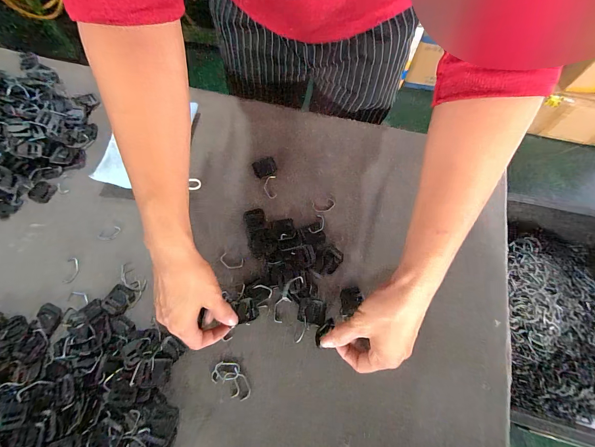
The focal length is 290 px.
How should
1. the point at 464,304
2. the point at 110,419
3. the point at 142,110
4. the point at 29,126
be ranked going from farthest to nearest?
1. the point at 29,126
2. the point at 464,304
3. the point at 110,419
4. the point at 142,110

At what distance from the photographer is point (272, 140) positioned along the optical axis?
1.543ft

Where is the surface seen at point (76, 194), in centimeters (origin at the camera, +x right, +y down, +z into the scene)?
(-32.8, -4.3, 42.4)

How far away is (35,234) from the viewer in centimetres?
40.2

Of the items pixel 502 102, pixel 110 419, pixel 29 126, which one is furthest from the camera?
pixel 29 126

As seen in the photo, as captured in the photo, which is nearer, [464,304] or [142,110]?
[142,110]

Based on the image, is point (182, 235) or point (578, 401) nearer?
point (182, 235)

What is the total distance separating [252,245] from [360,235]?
0.151m

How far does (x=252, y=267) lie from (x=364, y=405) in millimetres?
212

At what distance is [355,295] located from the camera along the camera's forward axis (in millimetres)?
368

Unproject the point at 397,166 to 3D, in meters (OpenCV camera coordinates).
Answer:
(0.151, -0.086, 0.434)

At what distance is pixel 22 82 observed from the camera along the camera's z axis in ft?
1.604

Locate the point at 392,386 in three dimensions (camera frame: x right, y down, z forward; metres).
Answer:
(0.112, 0.192, 0.337)

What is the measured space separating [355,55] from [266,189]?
235mm

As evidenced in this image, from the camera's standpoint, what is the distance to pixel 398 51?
0.415 metres

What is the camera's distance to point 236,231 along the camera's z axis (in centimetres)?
40.2

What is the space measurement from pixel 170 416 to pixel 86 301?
0.180 meters

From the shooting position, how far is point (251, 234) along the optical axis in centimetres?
39.8

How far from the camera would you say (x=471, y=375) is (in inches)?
13.28

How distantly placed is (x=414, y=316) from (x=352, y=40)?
371 mm

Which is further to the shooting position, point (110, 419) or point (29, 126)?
point (29, 126)

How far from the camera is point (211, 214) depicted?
1.337 feet

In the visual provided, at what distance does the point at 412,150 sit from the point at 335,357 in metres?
0.316
